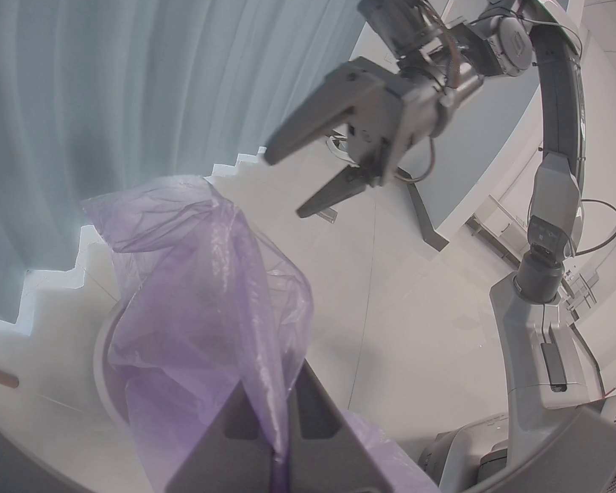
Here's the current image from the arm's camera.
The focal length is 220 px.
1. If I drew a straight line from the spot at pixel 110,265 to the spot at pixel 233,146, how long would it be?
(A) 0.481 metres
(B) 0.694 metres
B
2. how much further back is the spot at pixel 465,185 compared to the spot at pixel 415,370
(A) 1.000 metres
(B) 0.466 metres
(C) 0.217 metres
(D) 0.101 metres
B
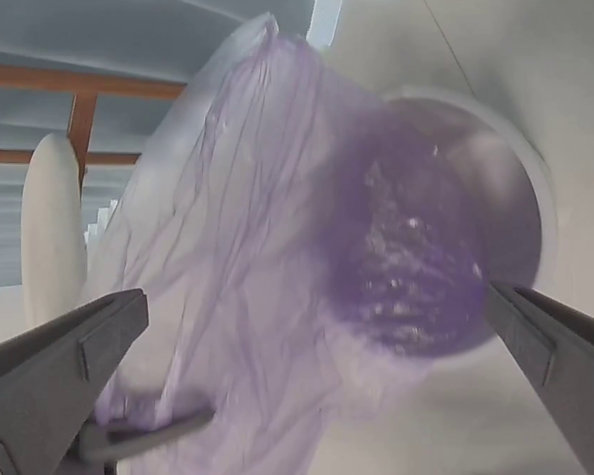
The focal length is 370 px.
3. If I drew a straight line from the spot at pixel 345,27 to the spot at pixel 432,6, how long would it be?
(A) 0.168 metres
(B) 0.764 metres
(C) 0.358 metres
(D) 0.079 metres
A
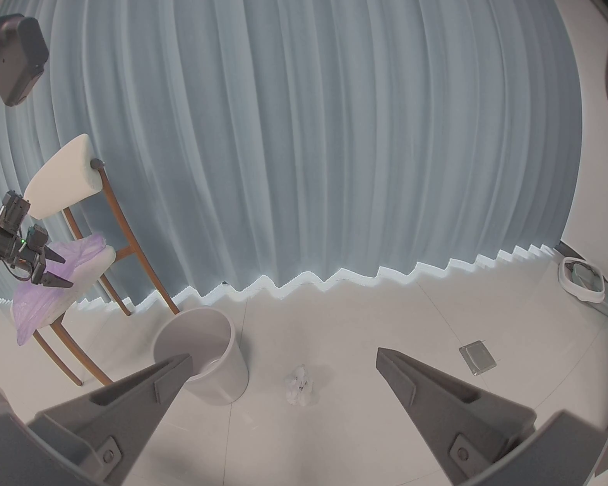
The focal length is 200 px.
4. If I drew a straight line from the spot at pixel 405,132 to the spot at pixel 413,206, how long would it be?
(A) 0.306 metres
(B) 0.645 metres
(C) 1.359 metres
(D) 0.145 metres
A
